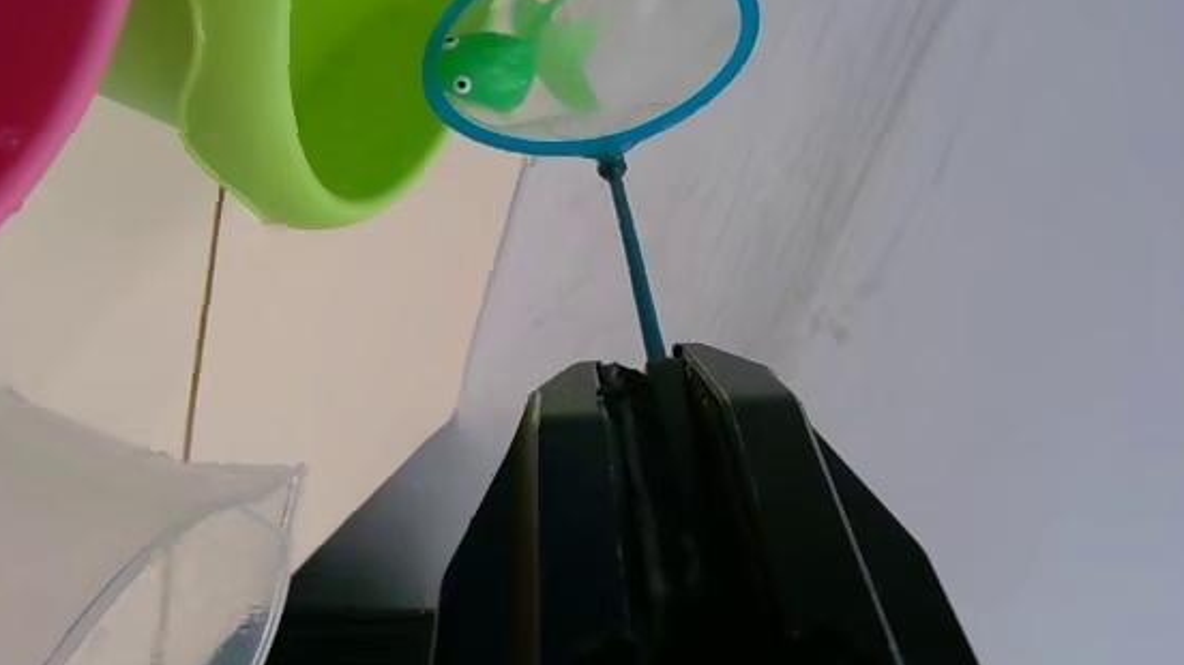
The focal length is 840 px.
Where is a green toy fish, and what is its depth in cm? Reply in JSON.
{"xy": [487, 67], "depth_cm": 19.6}
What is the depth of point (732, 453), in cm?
6.7
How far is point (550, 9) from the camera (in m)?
0.20
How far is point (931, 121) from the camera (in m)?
0.59
